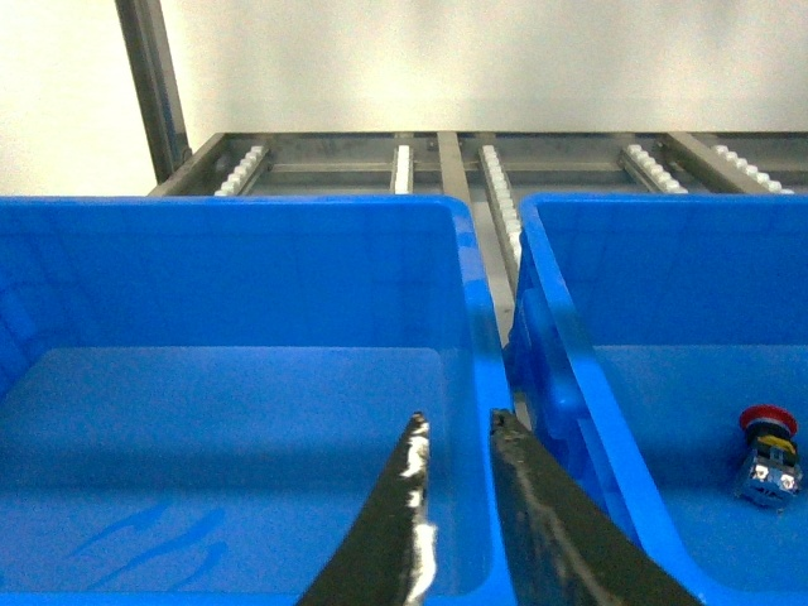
Question: How far is the red button at pixel <769, 456> in front of your fingers, counting only the direction they point?
Answer: Around 18.9 cm

Question: how far left right up down to get on the red button at pixel <769, 456>
Answer: Right by 24.8 cm, down by 20.2 cm

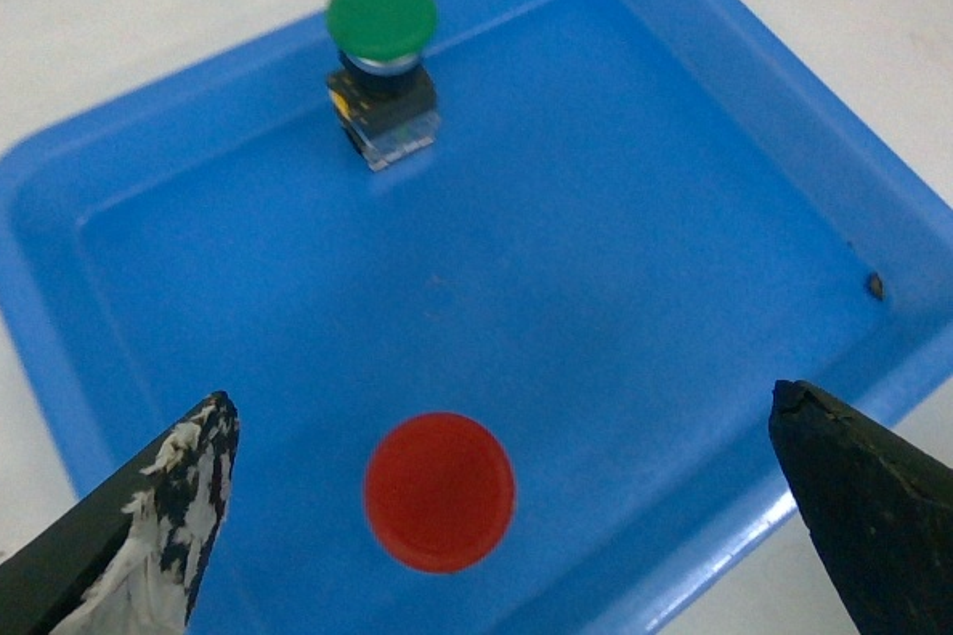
Question: How far is the red button at pixel <440, 493> in front of your fingers, counting only the direction they point?
Answer: Around 3.6 cm

Question: how far left right up down to get on the green button at pixel <384, 21>
Answer: Left by 3.1 cm, up by 3.2 cm

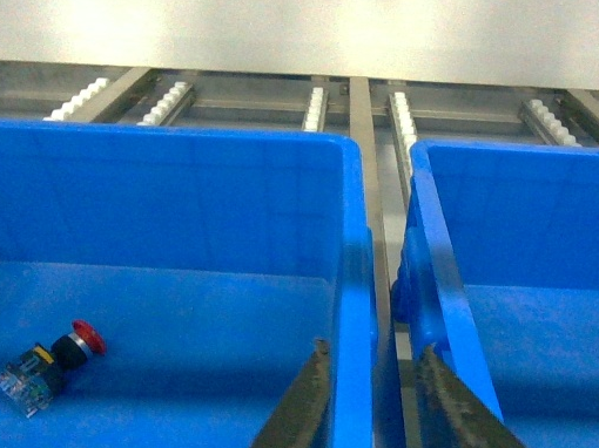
Question: How far is the red button at pixel <54, 360> in front of your fingers, counting only the direction they point?
Answer: Around 20.4 cm

